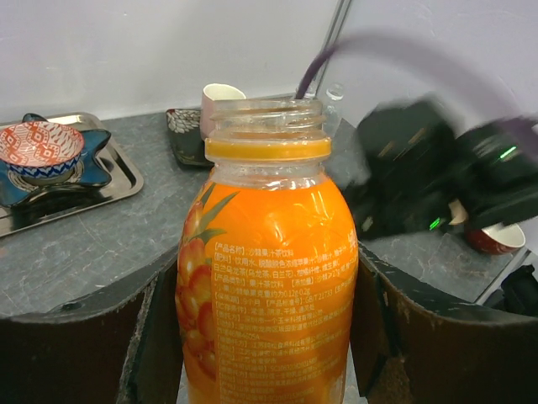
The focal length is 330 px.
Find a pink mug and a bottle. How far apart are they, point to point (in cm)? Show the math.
Pink mug: pixel (215, 92), depth ≈ 65.4 cm
Bottle: pixel (267, 260), depth ≈ 8.8 cm
Difference in the image plane ≈ 26.3 cm
Depth difference = 65.4 − 8.8 = 56.6 cm
Straight-line distance = √(difference in the image plane² + depth difference²) = √(26.3² + 56.6²) = 62.4 cm
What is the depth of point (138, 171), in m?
0.59
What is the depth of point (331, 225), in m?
0.10
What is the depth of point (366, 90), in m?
0.94
